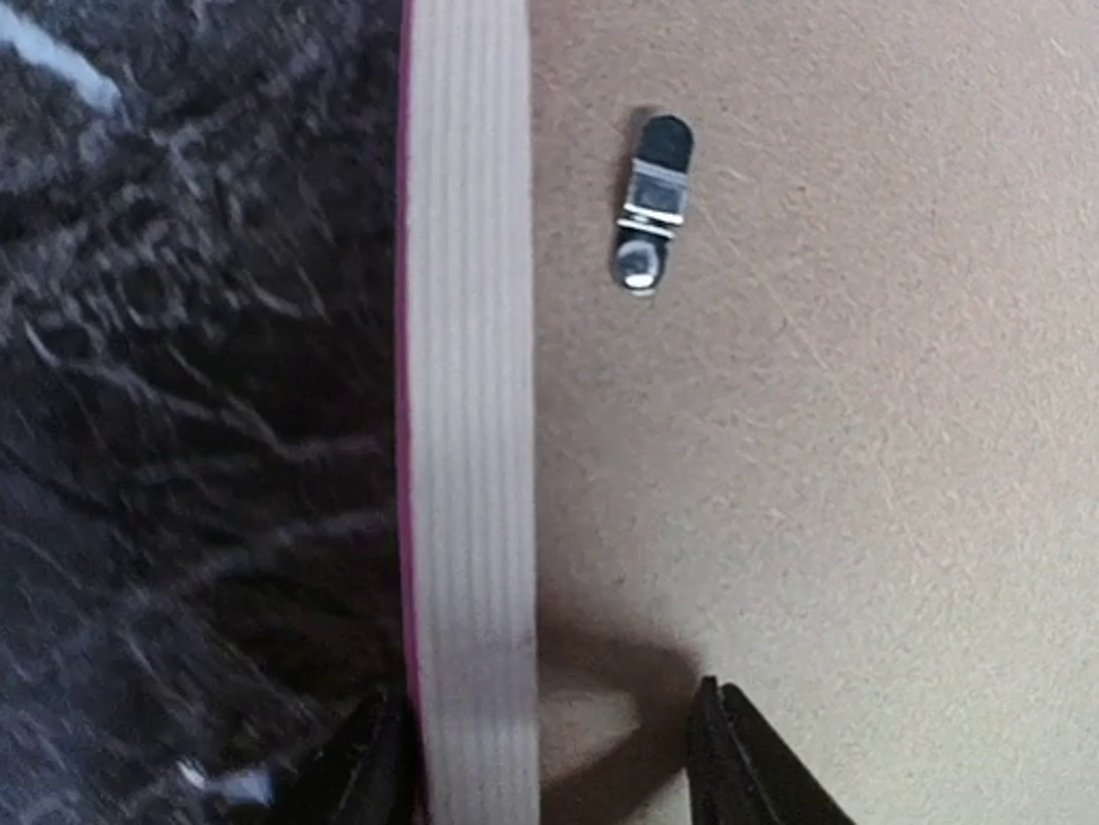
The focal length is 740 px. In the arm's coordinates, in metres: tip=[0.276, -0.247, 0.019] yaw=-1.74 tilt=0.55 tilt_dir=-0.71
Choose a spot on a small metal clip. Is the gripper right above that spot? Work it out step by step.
Small metal clip: pixel (656, 191)
Going straight down, the gripper lands at: (546, 715)
Error right in the image: about 0.017 m
Error up in the image: about 0.074 m
Image right, in the arm's axes = (cos(yaw), sin(yaw)) = (cos(-1.74), sin(-1.74)) = (-0.168, -0.986)
Image up, in the arm's axes = (-sin(yaw), cos(yaw)) = (0.986, -0.168)
Move = error right * image right + error up * image up = 0.017 * (-0.168, -0.986) + 0.074 * (0.986, -0.168) = (0.070, -0.029) m
Target = tip + move = (0.276, -0.247) + (0.070, -0.029) = (0.346, -0.276) m
Length of the move = sqrt(0.070^2 + (-0.029)^2) = 0.076 m
Lined up (within 0.02 m)? 0.076 >= 0.02, so no
